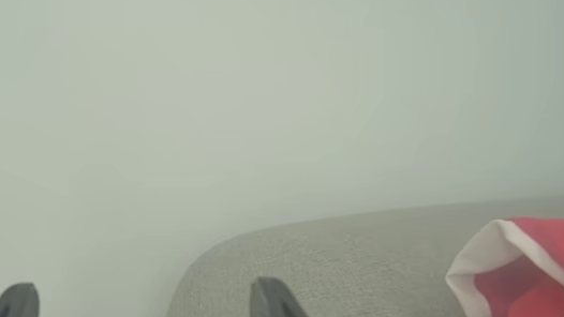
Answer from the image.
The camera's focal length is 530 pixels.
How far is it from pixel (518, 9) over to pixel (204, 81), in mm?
about 303 mm
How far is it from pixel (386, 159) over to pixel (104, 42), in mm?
about 331 mm
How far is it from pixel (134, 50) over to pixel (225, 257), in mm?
about 231 mm
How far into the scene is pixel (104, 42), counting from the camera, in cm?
about 52.0 cm
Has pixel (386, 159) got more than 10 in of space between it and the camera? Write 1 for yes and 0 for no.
1
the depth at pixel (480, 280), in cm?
about 30.2 cm
